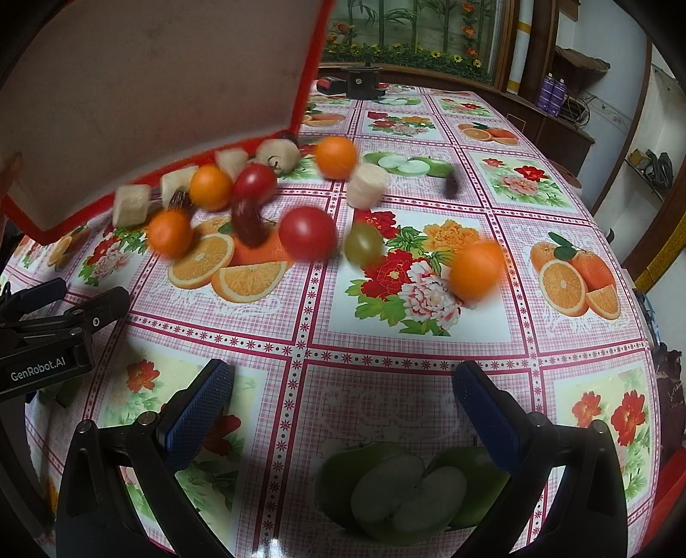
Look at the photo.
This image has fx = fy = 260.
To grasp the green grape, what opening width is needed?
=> 2.2 cm.
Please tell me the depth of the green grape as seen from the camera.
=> 13.4 cm.
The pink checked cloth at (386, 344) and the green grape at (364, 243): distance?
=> 5.2 cm.
